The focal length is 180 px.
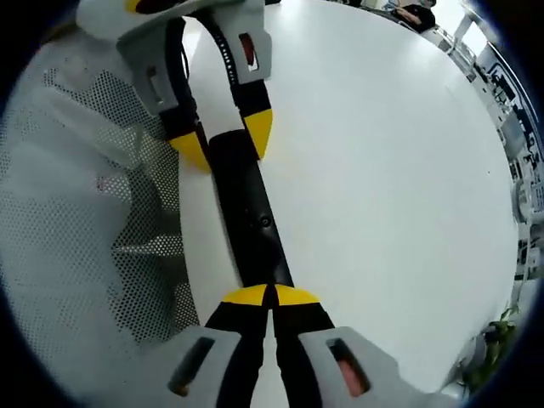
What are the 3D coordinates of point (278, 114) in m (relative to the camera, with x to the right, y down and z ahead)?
(0.008, -0.092, 0.168)

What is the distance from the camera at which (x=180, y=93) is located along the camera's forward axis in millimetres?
90

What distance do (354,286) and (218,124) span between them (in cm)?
20.5

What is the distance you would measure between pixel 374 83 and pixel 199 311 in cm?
34.9

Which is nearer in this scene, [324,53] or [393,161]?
[393,161]

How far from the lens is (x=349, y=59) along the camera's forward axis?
7.59 inches

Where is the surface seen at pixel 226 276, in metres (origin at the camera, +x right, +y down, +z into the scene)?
(-0.037, 0.061, 0.140)

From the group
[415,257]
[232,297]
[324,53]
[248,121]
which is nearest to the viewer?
[232,297]

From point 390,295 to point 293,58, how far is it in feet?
1.037

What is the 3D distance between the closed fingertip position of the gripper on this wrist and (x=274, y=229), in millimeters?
37

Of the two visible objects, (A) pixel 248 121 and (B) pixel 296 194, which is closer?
(A) pixel 248 121

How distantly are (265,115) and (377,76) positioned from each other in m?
0.229

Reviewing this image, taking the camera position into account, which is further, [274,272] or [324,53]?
[324,53]

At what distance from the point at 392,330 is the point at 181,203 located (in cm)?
26.0

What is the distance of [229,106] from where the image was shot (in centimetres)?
16.9

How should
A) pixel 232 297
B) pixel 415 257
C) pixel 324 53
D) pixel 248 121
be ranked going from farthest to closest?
1. pixel 324 53
2. pixel 415 257
3. pixel 248 121
4. pixel 232 297

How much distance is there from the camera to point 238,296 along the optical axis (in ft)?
0.285

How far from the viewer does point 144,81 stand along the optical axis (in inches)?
2.75

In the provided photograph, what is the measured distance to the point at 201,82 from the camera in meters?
0.177

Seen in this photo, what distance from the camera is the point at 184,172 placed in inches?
6.01

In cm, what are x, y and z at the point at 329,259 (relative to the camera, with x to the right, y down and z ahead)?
(5.0, 4.8, 14.4)

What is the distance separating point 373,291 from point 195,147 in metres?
0.202

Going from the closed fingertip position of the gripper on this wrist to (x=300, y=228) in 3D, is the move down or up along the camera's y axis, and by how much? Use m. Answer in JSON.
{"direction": "up", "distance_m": 0.035}

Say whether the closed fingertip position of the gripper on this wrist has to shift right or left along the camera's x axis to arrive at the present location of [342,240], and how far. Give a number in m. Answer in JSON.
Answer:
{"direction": "right", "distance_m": 0.052}

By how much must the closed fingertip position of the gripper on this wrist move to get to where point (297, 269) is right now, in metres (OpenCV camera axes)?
(0.011, -0.001, 0.015)

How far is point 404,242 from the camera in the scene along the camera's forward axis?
145 millimetres

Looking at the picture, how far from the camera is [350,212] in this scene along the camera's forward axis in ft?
0.495
